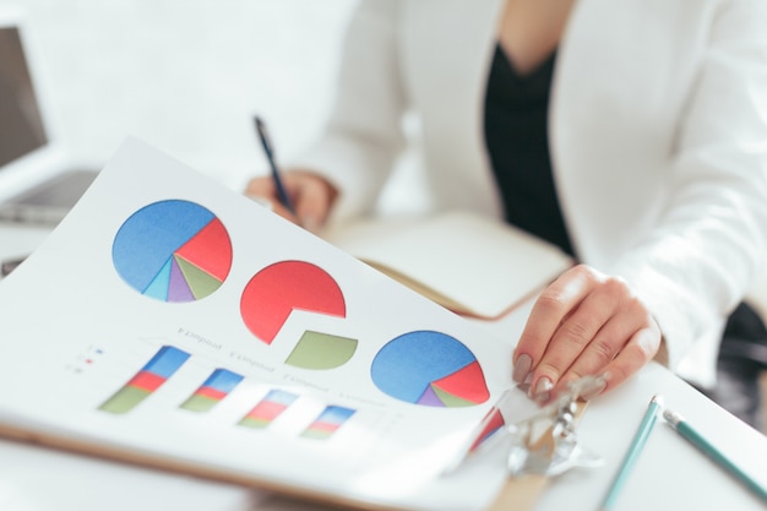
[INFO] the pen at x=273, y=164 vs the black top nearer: The pen
